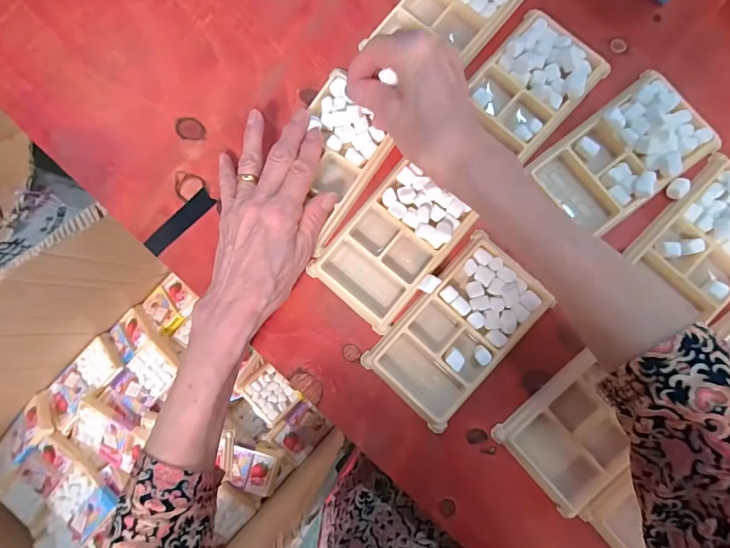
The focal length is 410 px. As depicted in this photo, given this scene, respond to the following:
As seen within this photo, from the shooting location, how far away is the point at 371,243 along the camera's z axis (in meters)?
0.331

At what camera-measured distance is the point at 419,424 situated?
313mm

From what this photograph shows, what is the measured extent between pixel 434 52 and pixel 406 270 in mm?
152

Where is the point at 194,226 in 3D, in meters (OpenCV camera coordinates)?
(-0.141, -0.039, 0.339)

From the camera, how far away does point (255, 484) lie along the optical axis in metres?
0.590

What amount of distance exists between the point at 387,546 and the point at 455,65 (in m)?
0.406

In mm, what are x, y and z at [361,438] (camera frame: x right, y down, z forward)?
(-3, 126, 314)

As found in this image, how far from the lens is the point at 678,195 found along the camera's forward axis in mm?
311

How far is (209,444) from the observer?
11.66 inches

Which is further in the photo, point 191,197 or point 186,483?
point 191,197

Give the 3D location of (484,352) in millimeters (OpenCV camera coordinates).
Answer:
(89, 59, 306)

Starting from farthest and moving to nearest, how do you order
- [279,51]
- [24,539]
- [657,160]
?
[24,539] → [279,51] → [657,160]

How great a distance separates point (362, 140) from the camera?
0.329m

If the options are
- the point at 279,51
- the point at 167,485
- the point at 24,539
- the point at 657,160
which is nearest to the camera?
the point at 167,485

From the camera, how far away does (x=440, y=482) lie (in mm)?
309

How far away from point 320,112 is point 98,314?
0.486 m

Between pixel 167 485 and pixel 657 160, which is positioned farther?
pixel 657 160

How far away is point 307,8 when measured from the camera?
0.353 meters

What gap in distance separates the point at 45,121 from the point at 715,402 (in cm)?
50.7

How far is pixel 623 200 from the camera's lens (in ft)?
1.016

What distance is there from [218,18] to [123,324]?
0.487 metres

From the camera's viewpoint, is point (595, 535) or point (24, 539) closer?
point (595, 535)

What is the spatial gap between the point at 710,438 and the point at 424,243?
19.8cm
